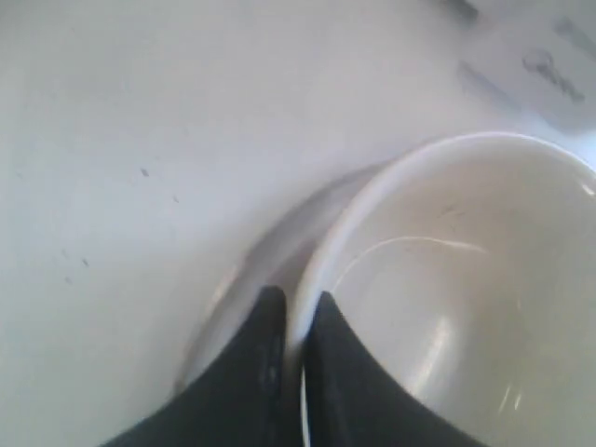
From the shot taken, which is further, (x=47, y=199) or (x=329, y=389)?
(x=47, y=199)

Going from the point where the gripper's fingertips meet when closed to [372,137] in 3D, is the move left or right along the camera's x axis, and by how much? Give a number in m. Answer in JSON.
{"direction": "right", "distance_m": 0.040}

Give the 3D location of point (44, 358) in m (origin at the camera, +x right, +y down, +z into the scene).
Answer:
(-0.103, 0.063, 0.189)

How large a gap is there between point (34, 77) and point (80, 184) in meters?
0.054

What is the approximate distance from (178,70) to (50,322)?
0.128 m

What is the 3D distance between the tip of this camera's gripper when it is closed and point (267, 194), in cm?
11.1

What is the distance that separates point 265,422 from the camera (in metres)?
0.064

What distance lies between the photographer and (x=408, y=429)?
63 mm

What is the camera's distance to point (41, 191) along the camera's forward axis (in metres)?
0.202

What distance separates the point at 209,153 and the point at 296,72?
0.203 ft

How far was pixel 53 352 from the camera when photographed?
19.1 cm

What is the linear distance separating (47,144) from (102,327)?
8.5cm

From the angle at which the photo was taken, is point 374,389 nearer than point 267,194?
Yes

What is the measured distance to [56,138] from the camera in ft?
0.682

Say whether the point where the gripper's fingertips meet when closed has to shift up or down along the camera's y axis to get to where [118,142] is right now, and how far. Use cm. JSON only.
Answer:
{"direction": "up", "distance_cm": 6.1}

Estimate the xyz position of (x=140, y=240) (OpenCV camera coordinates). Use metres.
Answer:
(-0.071, 0.016, 0.207)

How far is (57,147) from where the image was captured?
0.207m

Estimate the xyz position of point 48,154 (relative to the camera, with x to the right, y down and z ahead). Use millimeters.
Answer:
(-110, -23, 206)

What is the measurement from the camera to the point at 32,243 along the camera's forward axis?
19.7cm

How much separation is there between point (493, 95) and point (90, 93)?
0.674 ft

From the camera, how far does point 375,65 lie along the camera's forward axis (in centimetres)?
25.0

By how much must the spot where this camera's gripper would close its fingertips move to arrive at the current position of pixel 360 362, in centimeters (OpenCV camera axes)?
(1.2, -0.3, -3.7)

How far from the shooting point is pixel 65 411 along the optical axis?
18.7 cm

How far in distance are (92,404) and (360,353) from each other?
0.150 metres

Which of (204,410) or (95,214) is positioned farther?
(95,214)
